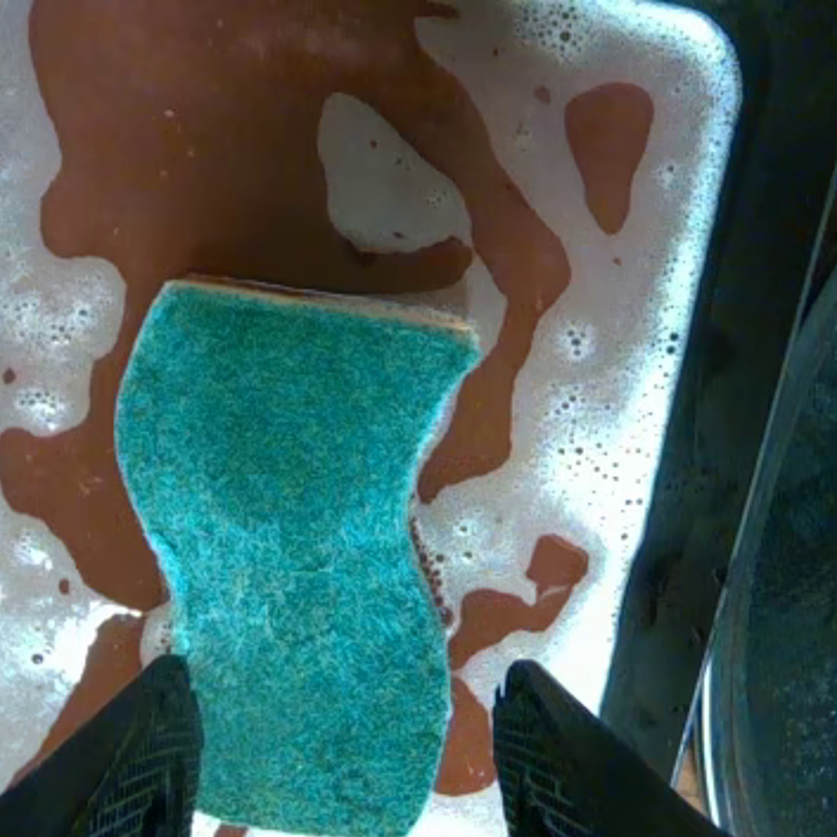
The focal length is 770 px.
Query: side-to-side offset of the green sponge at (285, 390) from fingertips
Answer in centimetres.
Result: left 1.2 cm
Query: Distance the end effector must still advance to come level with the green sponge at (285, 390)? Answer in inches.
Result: roughly 2.8 in
